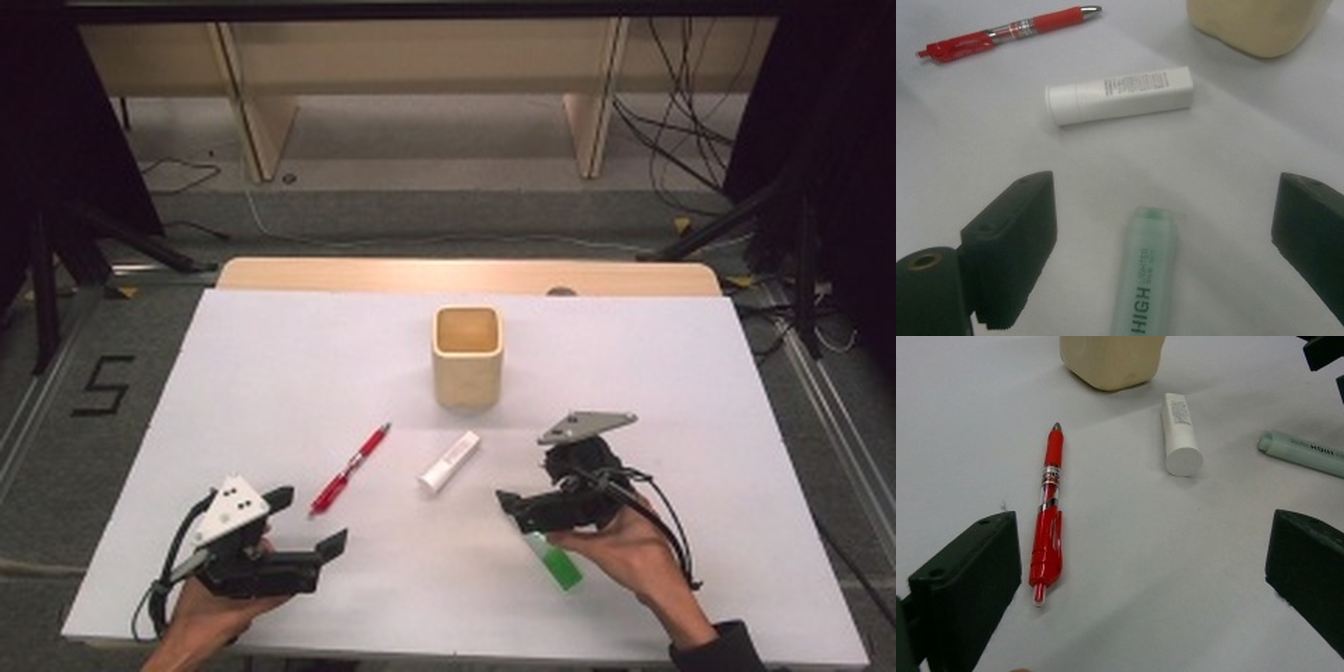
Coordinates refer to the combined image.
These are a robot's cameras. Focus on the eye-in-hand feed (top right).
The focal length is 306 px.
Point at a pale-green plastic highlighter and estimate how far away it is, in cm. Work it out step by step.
Pixel: (1144, 279)
Edges: (1121, 270), (1172, 275)
Size in pixels = √((1172 − 1121)² + (275 − 270)²) = 51 px
Actual size ≈ 2.4 cm
Depth = focal length × actual size / size in pixels = 306 × 2.4 / 51 = 14.4 cm
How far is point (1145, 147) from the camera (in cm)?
18.7
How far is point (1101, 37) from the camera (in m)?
0.23
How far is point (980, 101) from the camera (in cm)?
21.6
